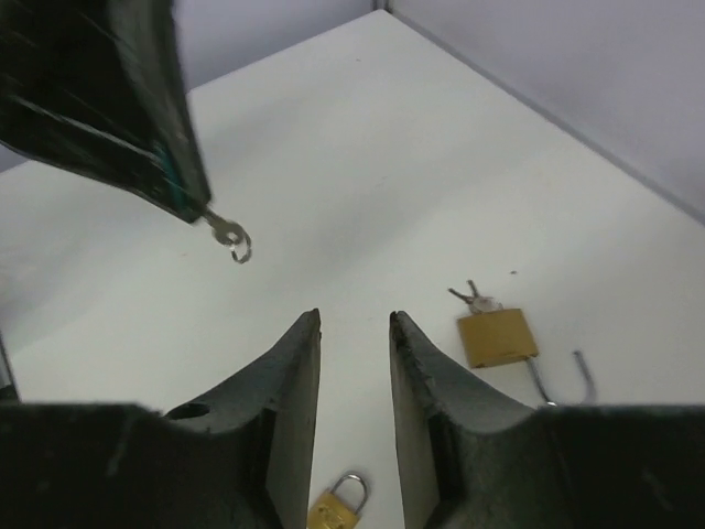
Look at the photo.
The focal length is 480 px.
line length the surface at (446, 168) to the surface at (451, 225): 3.7in
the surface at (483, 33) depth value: 27.9in
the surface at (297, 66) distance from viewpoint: 29.3in
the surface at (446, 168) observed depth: 24.0in
